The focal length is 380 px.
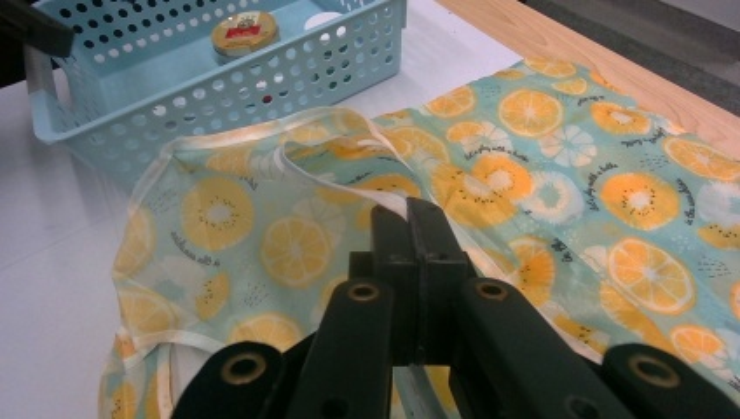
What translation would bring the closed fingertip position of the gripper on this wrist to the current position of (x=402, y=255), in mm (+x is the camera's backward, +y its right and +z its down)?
(26, -1, 4)

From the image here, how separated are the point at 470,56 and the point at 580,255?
226mm

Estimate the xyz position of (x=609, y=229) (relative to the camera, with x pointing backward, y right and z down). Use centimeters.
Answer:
(-25.6, 16.3, 1.4)

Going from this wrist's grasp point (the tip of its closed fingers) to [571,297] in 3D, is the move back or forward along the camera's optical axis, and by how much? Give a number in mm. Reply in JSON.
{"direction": "forward", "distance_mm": 122}

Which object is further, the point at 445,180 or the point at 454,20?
the point at 454,20

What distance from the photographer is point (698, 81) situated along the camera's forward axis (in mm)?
1190

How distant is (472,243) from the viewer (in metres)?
0.25

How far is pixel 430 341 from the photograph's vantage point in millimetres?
83

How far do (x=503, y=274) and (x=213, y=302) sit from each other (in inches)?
7.23

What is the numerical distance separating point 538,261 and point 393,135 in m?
0.15

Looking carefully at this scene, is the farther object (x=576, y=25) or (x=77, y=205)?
(x=576, y=25)

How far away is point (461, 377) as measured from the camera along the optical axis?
0.246ft

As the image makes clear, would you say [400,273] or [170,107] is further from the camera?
[170,107]

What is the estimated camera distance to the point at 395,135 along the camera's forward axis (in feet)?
1.03

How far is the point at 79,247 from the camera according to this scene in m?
0.29

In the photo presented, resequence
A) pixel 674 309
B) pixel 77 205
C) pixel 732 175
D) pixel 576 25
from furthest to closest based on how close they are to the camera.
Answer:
pixel 576 25
pixel 77 205
pixel 732 175
pixel 674 309

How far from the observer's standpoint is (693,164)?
0.27m

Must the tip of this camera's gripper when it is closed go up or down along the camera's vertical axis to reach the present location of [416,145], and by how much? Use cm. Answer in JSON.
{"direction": "up", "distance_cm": 5.8}

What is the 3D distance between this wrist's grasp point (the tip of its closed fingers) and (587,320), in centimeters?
17.7

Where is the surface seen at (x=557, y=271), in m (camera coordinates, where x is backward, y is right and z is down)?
(-0.244, 0.121, 0.041)

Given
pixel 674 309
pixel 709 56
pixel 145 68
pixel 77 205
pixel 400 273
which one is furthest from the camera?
pixel 709 56

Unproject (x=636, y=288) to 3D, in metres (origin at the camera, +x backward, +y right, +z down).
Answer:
(-0.234, 0.166, 0.050)

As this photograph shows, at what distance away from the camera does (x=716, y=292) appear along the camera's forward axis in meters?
0.23

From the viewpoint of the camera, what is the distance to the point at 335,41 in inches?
11.84

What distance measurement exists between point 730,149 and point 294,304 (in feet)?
1.21

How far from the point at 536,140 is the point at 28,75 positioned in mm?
393

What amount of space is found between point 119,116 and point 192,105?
4.7 cm
